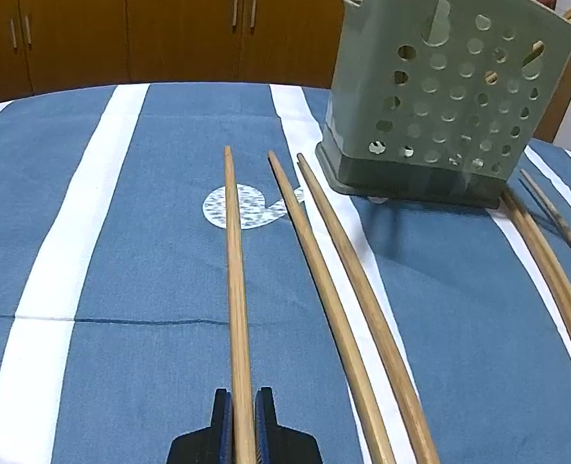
Question: Which of the wooden chopstick at (237, 283) and the green perforated utensil holder at (445, 84) is at the front, depth-wise?
Answer: The wooden chopstick

Question: I'd like the distance from the camera to the surface at (433, 356).
Answer: ~15.1 centimeters

Question: Which is further into the scene, the surface at (373, 47) or the surface at (54, 285)?
Answer: The surface at (373, 47)

Question: How far does the surface at (496, 249) lie from the point of view of this shot?
Answer: ~21.7 centimeters

